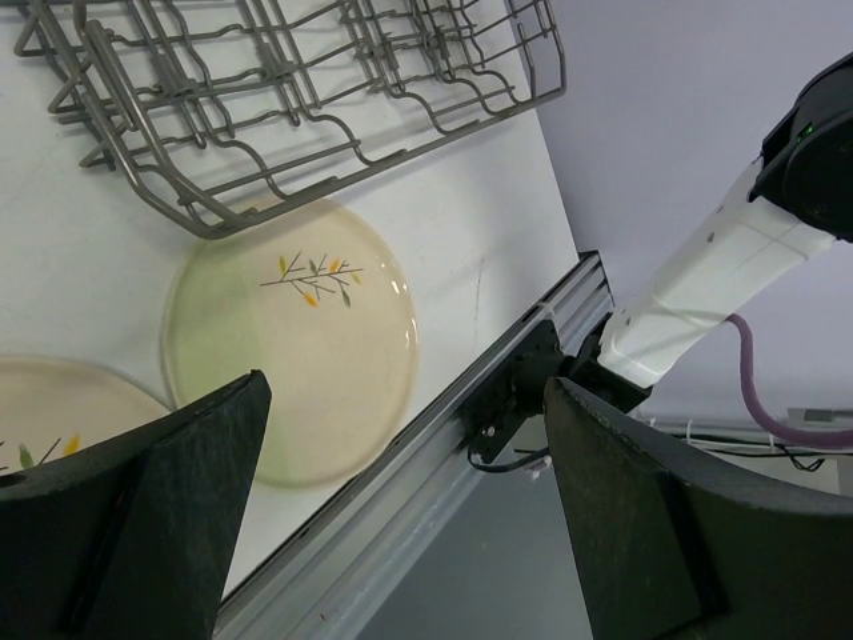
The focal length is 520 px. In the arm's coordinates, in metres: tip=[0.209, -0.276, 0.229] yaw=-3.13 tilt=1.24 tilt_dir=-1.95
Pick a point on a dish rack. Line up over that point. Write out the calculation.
Dish rack: at (223, 106)
Going straight down, the gripper lands at: (131, 396)
Error right in the image ≈ 0.031 m
Error up in the image ≈ 0.190 m
Image right, in the arm's axes = (cos(yaw), sin(yaw)) = (cos(-3.13), sin(-3.13)) = (-1.000, -0.012)
Image up, in the arm's axes = (-sin(yaw), cos(yaw)) = (0.012, -1.000)
Move = error right × image right + error up × image up = 0.031 × (-1.000, -0.012) + 0.190 × (0.012, -1.000) = (-0.029, -0.190) m
Target = tip + move = (0.209, -0.276) + (-0.029, -0.190) = (0.180, -0.466) m
Length of the move = √((-0.029)² + (-0.190)²) = 0.192 m
Already lined up (within 0.02 m)? 0.192 ≥ 0.02, so no
